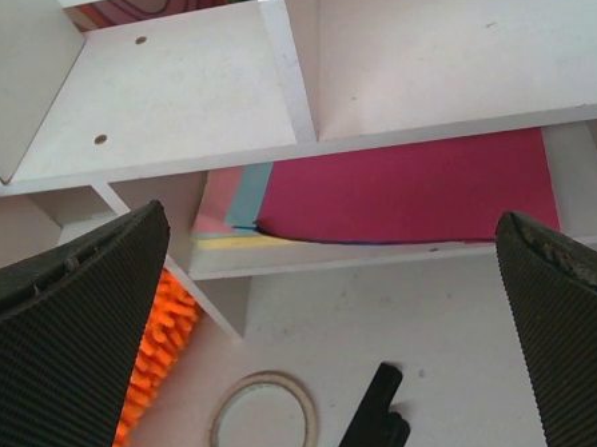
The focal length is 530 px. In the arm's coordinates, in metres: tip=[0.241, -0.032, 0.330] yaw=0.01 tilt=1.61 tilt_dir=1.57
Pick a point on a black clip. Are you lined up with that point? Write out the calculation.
Black clip: at (378, 432)
Where the gripper would land, going straight down: (374, 334)
Error right in the picture ≈ -0.034 m
Error up in the picture ≈ 0.025 m (measured parallel to the ground, though from here the point appears below the landing spot)
Picture right, in the arm's axes = (cos(yaw), sin(yaw)) = (cos(0.01), sin(0.01)) = (1.000, 0.010)
Picture up, in the arm's axes = (-sin(yaw), cos(yaw)) = (-0.010, 1.000)
Move = error right · picture right + error up · picture up = -0.034 · (1.000, 0.010) + 0.025 · (-0.010, 1.000) = (-0.034, 0.025) m
Target = tip + move = (0.241, -0.032) + (-0.034, 0.025) = (0.207, -0.007) m
Distance to move = √((-0.034)² + 0.025²) = 0.042 m
Lined up (within 0.02 m)? 0.042 ≥ 0.02, so no
